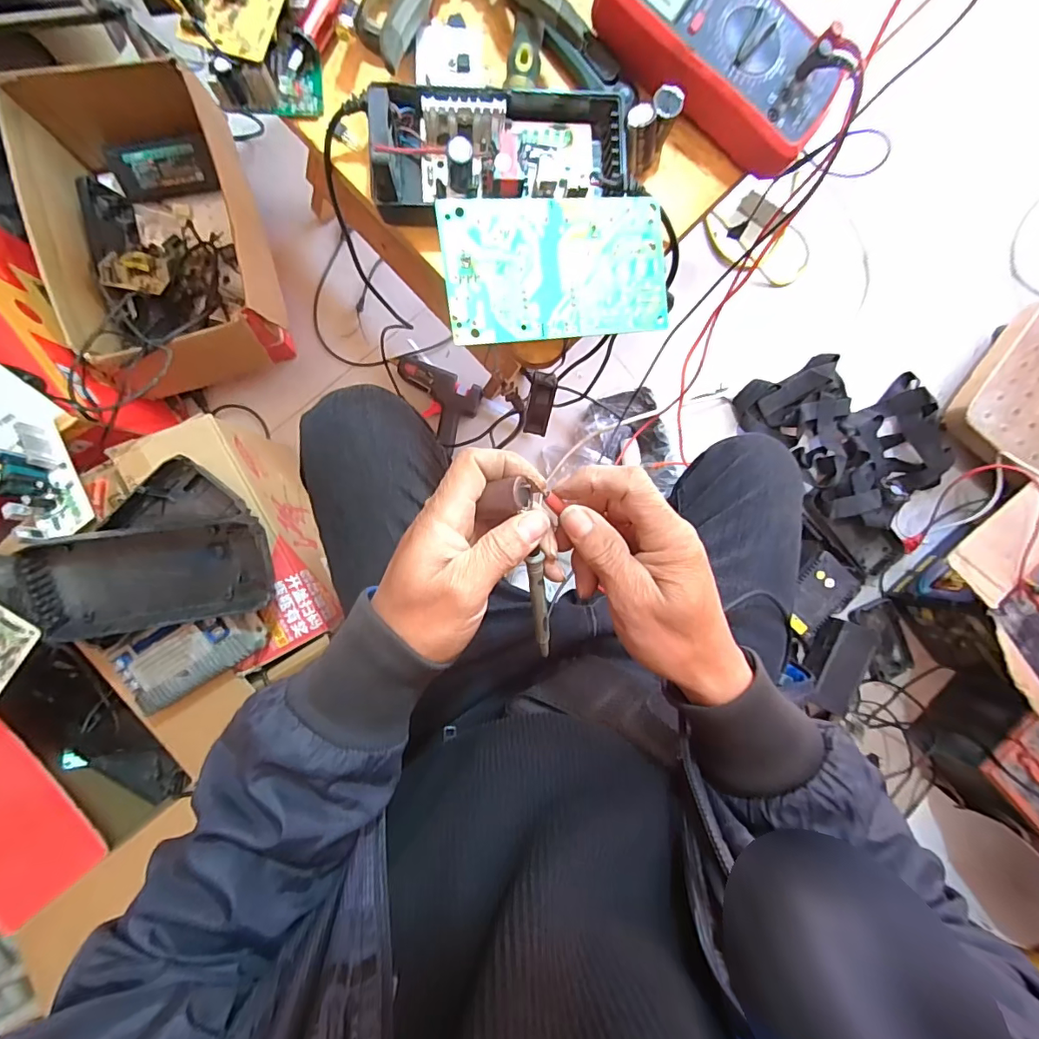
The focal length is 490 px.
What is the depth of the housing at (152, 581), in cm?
51.9
